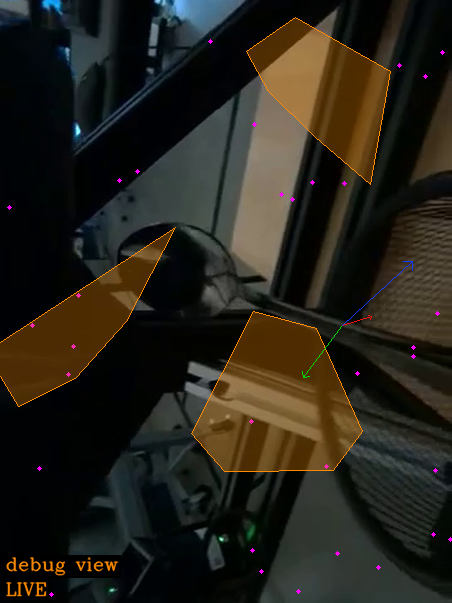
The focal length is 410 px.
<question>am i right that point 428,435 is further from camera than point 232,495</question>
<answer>No.</answer>
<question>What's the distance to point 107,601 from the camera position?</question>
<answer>30.5 cm.</answer>
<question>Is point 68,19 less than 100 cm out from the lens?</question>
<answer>Yes.</answer>
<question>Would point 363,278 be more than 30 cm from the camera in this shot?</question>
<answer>No.</answer>
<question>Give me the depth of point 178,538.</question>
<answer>36.2 cm.</answer>
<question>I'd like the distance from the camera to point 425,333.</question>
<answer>20.7 cm.</answer>
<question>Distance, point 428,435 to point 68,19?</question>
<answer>72.4 cm.</answer>
